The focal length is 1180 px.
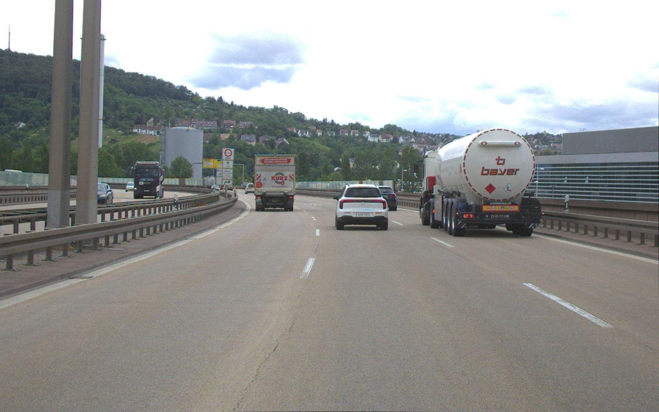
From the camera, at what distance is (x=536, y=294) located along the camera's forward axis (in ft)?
55.5

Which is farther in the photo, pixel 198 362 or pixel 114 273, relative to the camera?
pixel 114 273

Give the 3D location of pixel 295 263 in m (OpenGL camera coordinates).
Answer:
(-0.63, -1.22, -23.61)

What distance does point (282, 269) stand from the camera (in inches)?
857

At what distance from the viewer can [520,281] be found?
19260 mm

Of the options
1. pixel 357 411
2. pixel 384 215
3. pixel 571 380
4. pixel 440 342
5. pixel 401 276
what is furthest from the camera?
pixel 384 215

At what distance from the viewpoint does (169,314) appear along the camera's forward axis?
46.2 ft

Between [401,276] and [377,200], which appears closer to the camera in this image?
[401,276]

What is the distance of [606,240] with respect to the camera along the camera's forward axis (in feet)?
106

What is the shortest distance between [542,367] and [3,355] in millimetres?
4817

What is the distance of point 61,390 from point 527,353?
14.3 feet

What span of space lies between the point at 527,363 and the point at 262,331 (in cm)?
322

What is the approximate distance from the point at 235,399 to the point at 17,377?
2054 mm

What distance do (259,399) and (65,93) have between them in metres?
19.2

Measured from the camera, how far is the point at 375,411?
26.4 ft

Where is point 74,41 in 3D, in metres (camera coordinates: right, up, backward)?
(-5.70, 3.60, -26.49)

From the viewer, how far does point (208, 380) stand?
9297 millimetres

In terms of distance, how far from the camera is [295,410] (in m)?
8.04

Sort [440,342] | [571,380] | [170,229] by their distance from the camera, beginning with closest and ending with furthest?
[571,380] < [440,342] < [170,229]

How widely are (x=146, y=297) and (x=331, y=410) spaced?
8.34m

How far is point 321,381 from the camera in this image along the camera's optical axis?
9.24m

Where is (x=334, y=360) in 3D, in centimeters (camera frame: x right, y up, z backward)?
(6, -138, -1032)
